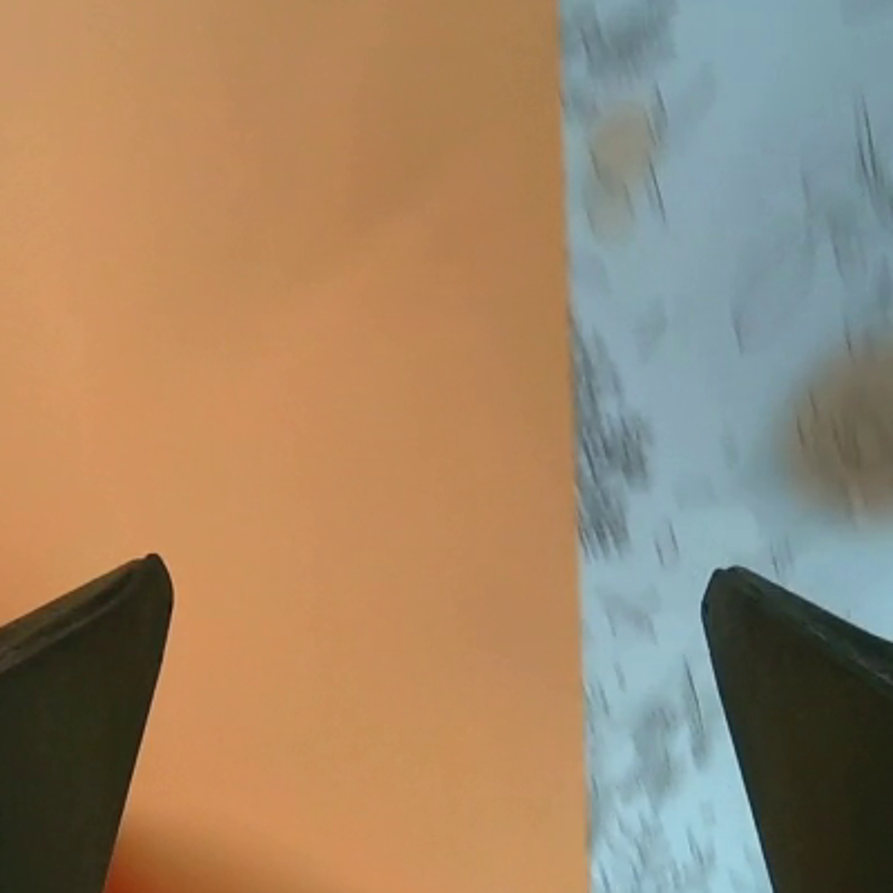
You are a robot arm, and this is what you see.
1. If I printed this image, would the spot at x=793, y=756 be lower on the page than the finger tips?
Yes.
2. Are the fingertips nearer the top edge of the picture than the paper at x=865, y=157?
No.
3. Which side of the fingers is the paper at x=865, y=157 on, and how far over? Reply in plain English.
With respect to the gripper tips, the lateral displacement of the paper at x=865, y=157 is 0.069 m to the right.
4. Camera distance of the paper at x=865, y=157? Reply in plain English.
The paper at x=865, y=157 has a depth from the camera of 0.140 m.
